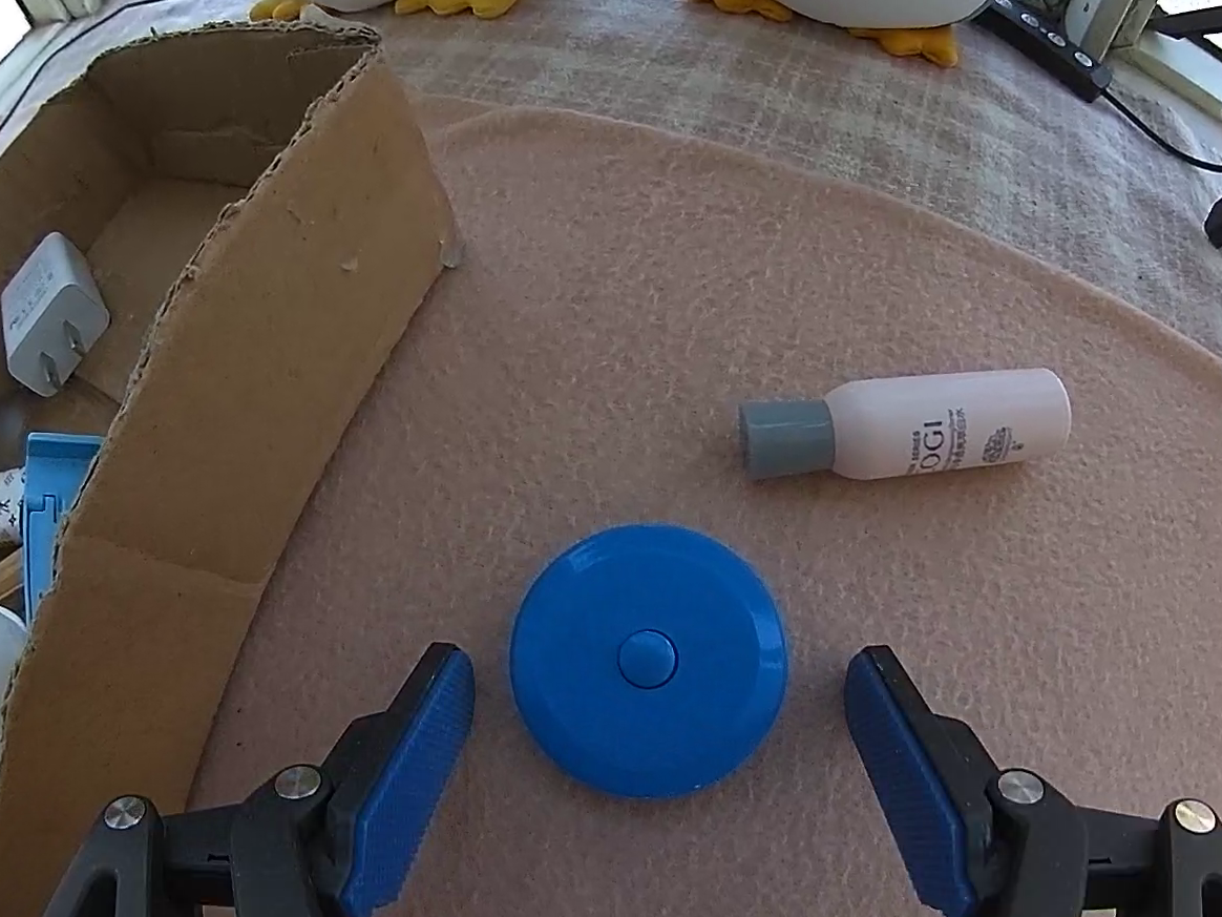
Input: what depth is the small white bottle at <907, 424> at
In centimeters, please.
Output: about 11.8 cm
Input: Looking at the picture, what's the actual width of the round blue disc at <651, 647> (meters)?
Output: about 0.049 m
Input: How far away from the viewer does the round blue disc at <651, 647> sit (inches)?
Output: about 4.3 in
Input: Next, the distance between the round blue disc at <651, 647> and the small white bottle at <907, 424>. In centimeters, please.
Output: about 6.4 cm
